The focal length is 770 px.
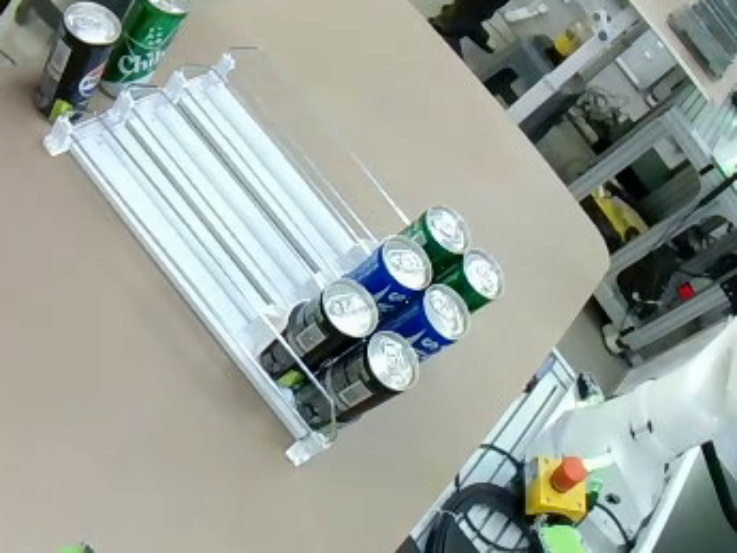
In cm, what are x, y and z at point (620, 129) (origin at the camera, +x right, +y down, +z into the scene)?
(112.1, -65.4, 327.1)

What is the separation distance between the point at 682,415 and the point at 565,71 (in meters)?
1.559

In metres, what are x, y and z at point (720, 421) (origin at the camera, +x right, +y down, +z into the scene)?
(0.463, 0.178, 0.925)

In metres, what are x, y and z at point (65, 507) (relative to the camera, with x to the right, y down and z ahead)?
(-0.225, 0.172, 0.529)

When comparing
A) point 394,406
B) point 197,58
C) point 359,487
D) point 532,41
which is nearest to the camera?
point 359,487

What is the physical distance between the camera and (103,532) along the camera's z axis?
0.538 metres

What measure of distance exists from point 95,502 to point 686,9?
227.4 cm

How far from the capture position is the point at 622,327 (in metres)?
2.660

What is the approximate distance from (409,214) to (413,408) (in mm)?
250

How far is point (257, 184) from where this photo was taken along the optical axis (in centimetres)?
78.8

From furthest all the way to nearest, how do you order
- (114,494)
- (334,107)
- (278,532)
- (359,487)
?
(334,107), (359,487), (278,532), (114,494)

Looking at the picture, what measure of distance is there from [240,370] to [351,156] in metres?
0.333

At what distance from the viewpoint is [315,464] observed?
0.681 meters

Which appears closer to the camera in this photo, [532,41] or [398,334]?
[398,334]

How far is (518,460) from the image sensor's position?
105.5 centimetres

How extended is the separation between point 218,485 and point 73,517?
0.423 feet

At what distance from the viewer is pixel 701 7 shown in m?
2.203

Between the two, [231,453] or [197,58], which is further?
[197,58]

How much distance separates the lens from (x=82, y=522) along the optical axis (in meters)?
0.532

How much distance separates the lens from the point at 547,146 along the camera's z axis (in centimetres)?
313.4

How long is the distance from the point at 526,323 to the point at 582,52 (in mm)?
1559

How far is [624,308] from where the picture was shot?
2.650 metres
